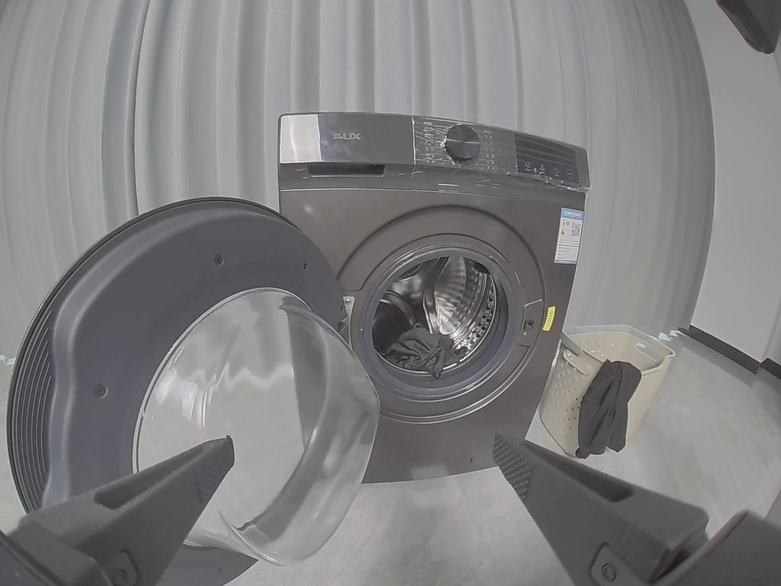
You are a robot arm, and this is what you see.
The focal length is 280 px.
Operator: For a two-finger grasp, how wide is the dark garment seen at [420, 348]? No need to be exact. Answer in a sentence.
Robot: The width of the dark garment seen at [420, 348] is 138 millimeters.
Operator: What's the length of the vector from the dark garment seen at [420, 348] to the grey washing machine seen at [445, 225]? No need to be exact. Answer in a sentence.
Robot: The straight-line distance between the dark garment seen at [420, 348] and the grey washing machine seen at [445, 225] is 311 millimeters.
